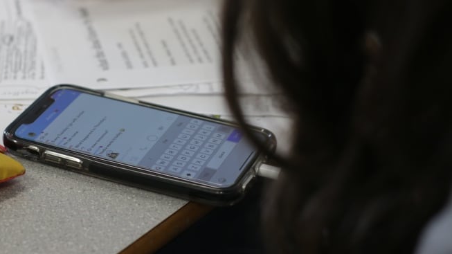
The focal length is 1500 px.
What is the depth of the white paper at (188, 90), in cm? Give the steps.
Opposite edges: (106, 91), (268, 87)
Physical size across the view ≈ 9.9 cm
Size in pixels = √((268 - 106)² + (91 - 87)²) = 162 px
Distance = focal length × physical size / size in pixels = 1500 × 9.9 / 162 = 91.7 cm
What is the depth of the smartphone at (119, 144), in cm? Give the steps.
Opposite edges: (15, 118), (258, 175)
Physical size across the view ≈ 14.1 cm
Size in pixels = √((258 - 15)² + (175 - 118)²) = 250 px
Distance = focal length × physical size / size in pixels = 1500 × 14.1 / 250 = 84.6 cm
